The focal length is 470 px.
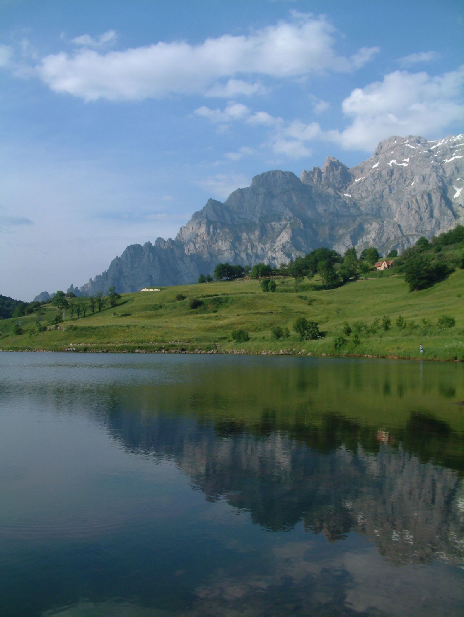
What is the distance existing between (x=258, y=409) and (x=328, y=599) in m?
19.4

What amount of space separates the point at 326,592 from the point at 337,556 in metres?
1.44

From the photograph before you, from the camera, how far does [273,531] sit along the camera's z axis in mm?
11641

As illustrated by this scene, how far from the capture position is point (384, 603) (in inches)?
343

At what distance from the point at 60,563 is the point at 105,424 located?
1414 centimetres

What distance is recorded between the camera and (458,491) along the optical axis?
14211 millimetres

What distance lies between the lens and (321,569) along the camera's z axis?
983cm

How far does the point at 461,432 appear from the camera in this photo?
2205 centimetres

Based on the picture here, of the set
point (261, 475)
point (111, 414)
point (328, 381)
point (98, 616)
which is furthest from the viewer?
point (328, 381)

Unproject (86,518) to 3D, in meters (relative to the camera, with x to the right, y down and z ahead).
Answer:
(-3.80, 5.50, 12.38)

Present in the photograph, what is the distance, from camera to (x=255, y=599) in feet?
28.7

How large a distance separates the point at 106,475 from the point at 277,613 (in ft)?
29.8

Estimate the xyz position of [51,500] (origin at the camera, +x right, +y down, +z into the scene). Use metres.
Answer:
(-5.21, 5.55, 13.68)

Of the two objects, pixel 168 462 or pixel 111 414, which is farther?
pixel 111 414

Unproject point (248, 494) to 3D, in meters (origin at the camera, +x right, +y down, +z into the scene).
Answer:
(0.49, 5.49, 13.99)

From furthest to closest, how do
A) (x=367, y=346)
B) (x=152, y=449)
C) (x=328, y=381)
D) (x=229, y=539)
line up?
(x=367, y=346)
(x=328, y=381)
(x=152, y=449)
(x=229, y=539)

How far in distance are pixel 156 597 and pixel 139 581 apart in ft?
2.38

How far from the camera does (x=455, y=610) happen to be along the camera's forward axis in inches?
335

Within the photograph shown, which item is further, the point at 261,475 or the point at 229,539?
the point at 261,475

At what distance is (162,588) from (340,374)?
41.1 meters

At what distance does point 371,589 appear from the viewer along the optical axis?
9180 mm

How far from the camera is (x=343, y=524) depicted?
39.5 feet

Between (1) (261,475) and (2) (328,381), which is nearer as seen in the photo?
(1) (261,475)
